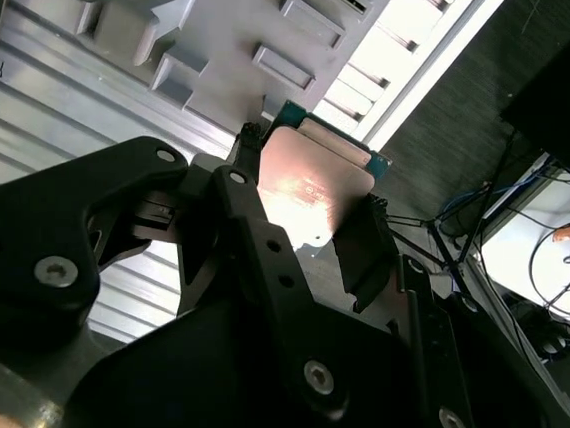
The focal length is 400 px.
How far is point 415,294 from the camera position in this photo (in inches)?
3.91

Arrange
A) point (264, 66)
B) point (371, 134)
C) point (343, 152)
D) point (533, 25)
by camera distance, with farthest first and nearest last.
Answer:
point (533, 25), point (371, 134), point (264, 66), point (343, 152)

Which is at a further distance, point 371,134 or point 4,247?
point 371,134

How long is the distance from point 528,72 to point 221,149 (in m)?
1.17

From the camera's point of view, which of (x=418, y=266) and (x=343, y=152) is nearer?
(x=418, y=266)

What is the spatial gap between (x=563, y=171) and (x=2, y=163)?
54.05 inches

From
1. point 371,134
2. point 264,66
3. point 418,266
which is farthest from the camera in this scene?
point 371,134

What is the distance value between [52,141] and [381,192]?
3.908 ft

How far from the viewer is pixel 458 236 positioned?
1509 millimetres

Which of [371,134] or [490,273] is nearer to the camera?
[371,134]

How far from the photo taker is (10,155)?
16.50 inches

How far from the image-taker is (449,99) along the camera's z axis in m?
1.24

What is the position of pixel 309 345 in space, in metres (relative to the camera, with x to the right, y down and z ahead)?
(0.004, 0.022, 0.066)

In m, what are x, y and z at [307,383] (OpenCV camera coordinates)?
(0.003, 0.026, 0.060)

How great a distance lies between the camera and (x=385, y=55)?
0.36 metres

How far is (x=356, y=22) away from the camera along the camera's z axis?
13.39 inches

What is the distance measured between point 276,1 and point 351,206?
256mm

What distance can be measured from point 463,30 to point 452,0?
2.8 cm

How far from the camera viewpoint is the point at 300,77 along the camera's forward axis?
359mm

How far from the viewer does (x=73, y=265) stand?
64mm

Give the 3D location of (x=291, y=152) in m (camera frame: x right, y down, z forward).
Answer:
(0.002, -0.021, 0.137)

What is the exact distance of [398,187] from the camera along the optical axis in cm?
143.1

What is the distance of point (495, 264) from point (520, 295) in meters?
0.22
